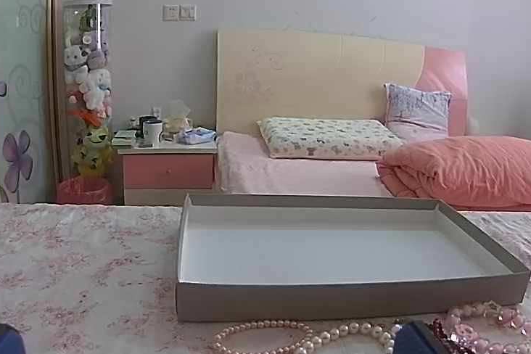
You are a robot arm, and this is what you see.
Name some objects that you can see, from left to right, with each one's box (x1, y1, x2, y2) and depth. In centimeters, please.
1. pink nightstand: [117, 141, 217, 206], 212.2 cm
2. gray rectangular box tray: [176, 194, 530, 322], 44.3 cm
3. pillow: [258, 118, 401, 160], 197.9 cm
4. pillow: [385, 83, 452, 141], 220.1 cm

